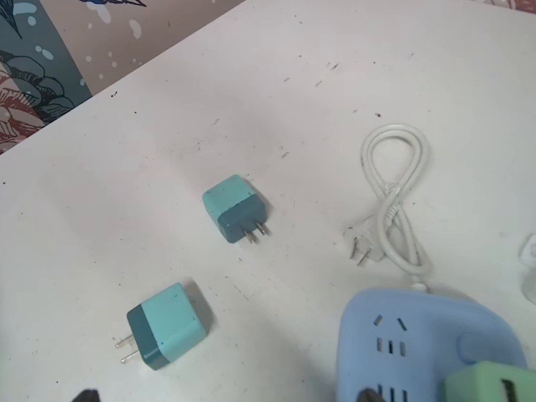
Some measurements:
Prompt: Suppose someone rolled the blue socket block located at (236, 208) directly at the round blue socket hub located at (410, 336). Would it head toward the right or left of the photo?
(A) left (B) right
Response: (B)

Prompt: Tapping the teal plug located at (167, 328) on its right side as the camera sees it: will that move the teal plug away from the round blue socket hub?
(A) no (B) yes
Response: (B)

Prompt: Is a small leftward camera yaw a good way to centre the teal plug?
(A) yes (B) no
Response: (A)

